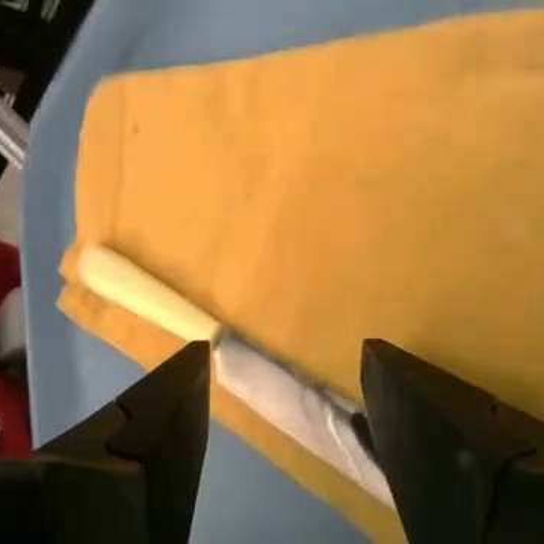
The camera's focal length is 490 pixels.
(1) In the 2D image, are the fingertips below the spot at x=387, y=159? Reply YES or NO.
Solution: YES
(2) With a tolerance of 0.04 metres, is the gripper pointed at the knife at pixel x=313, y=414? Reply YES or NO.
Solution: YES
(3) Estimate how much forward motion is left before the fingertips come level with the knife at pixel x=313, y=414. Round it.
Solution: 1 centimetre
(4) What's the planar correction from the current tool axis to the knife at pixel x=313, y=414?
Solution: right 0.009 metres and down 0.022 metres
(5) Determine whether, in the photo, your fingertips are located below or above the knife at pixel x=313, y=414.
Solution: above
